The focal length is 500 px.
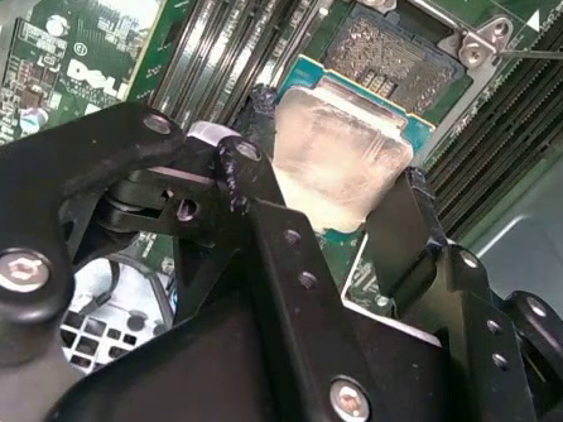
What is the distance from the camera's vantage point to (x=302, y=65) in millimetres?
132

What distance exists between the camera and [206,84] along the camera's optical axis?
0.202m

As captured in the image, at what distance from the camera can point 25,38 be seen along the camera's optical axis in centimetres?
19.6

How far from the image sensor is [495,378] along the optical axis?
80 millimetres

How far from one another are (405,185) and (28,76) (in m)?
0.160

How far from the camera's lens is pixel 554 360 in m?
0.099

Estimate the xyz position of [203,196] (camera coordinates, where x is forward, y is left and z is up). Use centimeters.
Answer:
(10.8, 1.7, 0.3)

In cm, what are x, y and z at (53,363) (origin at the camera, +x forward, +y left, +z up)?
(6.4, 2.8, -1.9)

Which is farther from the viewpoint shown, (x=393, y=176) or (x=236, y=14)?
(x=236, y=14)

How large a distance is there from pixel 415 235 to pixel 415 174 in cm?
2.6

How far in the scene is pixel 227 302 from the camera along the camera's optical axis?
0.258ft

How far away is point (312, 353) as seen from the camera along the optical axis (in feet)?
0.218

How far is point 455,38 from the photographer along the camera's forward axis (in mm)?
185

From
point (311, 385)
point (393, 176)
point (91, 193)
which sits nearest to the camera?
point (311, 385)

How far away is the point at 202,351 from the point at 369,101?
0.093m

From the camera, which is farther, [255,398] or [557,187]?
[557,187]

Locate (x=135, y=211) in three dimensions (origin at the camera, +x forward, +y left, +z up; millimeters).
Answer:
(103, 29, 0)

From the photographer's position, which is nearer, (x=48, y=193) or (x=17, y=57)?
(x=48, y=193)

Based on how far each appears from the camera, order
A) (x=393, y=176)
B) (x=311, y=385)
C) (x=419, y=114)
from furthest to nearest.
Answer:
(x=419, y=114) > (x=393, y=176) > (x=311, y=385)

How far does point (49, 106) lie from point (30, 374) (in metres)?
0.179

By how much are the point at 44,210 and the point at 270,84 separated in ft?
0.466

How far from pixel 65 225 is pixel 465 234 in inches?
8.05

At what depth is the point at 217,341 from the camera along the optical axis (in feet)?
0.230
